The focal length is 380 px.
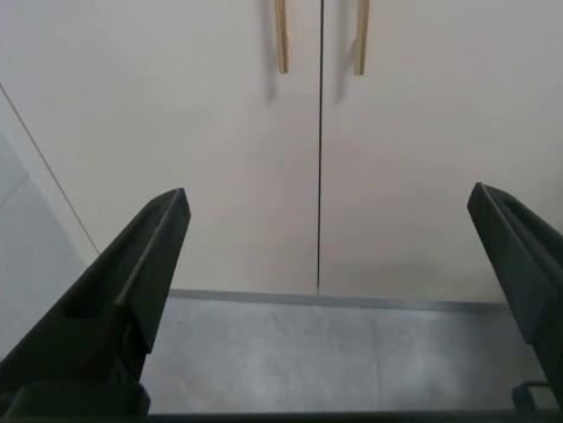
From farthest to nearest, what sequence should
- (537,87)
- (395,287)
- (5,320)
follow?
(395,287)
(5,320)
(537,87)

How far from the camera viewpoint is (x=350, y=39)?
0.418 meters

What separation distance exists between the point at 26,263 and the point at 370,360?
0.660m

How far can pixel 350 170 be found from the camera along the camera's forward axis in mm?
545

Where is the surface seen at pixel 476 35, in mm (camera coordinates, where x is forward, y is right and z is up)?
(401, 212, 190)

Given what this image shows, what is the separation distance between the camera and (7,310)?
57.7 centimetres

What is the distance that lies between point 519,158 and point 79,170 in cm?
63.4

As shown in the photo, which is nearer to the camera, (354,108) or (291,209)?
(354,108)

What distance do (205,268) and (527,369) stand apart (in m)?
0.697

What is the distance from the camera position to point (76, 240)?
705mm

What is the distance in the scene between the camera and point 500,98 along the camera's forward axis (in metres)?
0.448

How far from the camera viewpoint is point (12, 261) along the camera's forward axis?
1.907ft

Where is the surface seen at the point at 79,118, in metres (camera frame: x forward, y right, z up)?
(0.522, -0.268, 0.124)

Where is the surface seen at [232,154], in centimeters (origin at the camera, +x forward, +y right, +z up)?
(54.3, -6.7, 8.0)

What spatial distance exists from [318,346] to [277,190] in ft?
1.372

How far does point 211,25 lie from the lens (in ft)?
1.385

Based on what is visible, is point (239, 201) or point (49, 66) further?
point (239, 201)

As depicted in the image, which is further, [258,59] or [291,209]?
[291,209]

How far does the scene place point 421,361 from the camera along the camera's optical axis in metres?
0.792

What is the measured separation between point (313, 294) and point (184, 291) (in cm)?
32.8

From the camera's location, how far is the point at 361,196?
22.74 inches

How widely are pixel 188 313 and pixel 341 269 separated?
406mm

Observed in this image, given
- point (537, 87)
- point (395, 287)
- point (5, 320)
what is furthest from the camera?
point (395, 287)
